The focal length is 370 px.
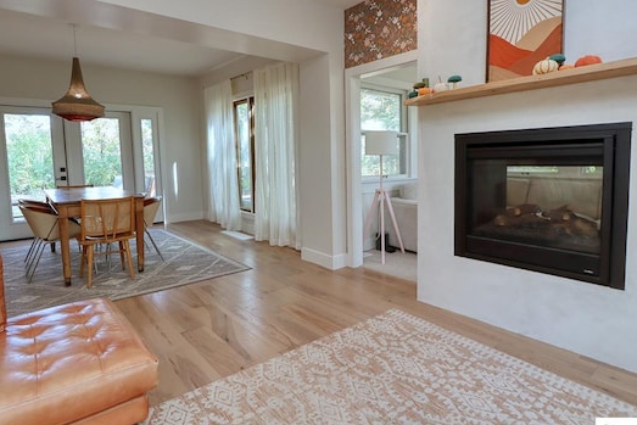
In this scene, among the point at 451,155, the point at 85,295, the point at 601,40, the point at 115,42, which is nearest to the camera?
the point at 601,40

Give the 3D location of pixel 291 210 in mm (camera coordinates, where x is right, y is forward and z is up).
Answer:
(-345, 5029, 40)

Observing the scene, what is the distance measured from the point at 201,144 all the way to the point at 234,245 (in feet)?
9.67

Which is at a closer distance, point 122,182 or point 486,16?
point 486,16

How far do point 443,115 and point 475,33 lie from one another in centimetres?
59

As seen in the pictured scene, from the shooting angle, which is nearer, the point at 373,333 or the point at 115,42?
the point at 373,333

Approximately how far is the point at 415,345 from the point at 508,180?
128 centimetres

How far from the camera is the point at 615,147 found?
6.26 ft

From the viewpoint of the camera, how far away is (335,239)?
4.11 m

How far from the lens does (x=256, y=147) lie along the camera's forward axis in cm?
545

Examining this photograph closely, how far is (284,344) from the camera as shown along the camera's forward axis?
250cm

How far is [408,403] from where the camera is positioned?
1.84 meters

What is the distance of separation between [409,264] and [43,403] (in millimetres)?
3414

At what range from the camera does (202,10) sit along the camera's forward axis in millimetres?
2991

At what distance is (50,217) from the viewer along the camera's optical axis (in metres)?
3.98

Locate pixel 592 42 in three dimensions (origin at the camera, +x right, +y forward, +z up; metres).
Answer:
(1.55, 1.95, 0.96)

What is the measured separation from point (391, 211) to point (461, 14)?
2307 mm

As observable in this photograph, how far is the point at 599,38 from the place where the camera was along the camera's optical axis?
1.92 metres

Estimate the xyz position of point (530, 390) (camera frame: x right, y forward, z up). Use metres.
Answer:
(1.08, 1.87, -0.90)

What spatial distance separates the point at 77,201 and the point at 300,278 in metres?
2.26

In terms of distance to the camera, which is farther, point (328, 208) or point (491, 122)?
point (328, 208)

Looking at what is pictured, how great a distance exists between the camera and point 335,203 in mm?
4056

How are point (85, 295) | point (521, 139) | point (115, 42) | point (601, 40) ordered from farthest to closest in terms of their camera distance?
point (115, 42)
point (85, 295)
point (521, 139)
point (601, 40)
